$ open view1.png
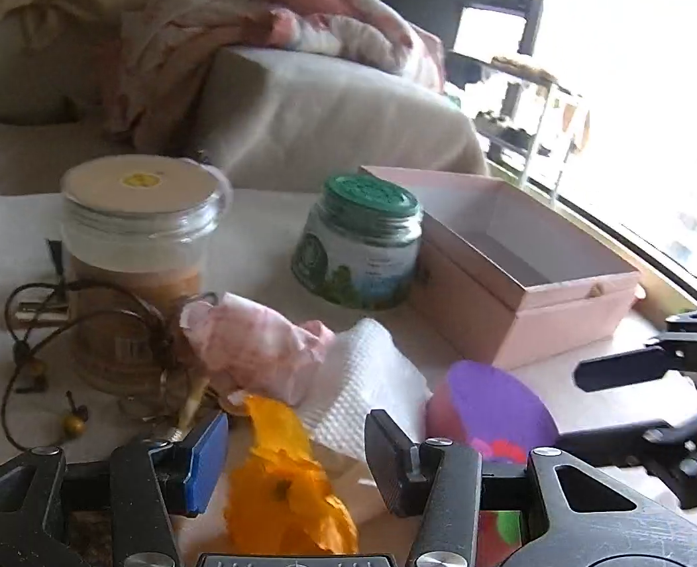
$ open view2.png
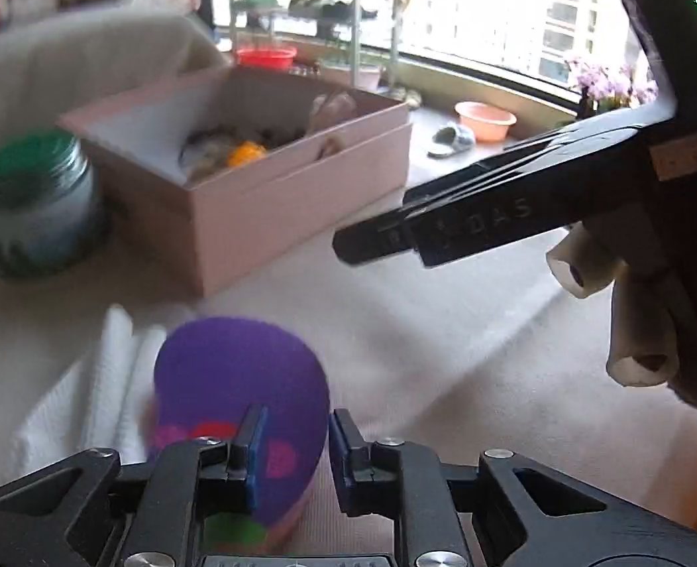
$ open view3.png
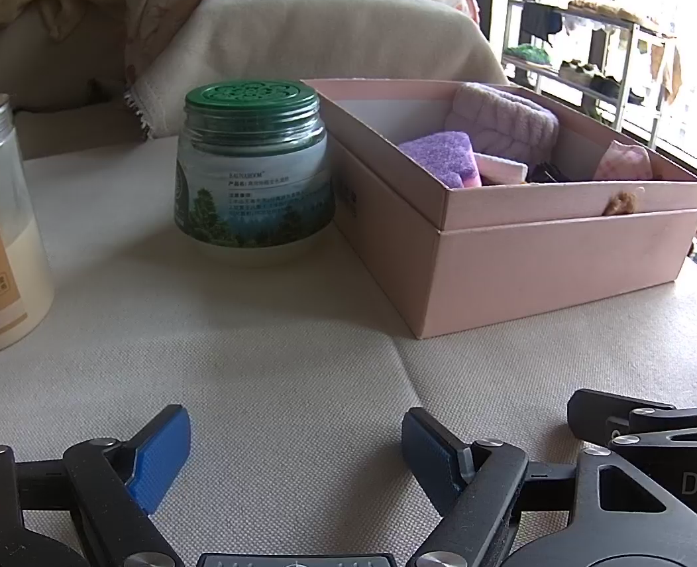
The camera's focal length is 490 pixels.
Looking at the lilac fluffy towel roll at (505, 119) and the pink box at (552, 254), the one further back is the lilac fluffy towel roll.
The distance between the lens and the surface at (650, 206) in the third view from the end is 2158 mm.
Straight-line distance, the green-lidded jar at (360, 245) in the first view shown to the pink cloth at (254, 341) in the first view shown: 116 mm.
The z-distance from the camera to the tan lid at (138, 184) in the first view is 203 mm.
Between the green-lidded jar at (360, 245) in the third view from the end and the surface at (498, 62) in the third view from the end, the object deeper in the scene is the surface at (498, 62) in the third view from the end.
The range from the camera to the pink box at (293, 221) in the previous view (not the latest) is 298 mm.
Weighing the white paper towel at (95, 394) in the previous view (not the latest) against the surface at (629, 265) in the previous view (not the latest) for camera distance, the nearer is the surface at (629, 265) in the previous view (not the latest).
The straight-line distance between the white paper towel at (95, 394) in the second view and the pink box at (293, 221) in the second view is 159 mm.
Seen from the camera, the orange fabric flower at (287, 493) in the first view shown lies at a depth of 141 mm.
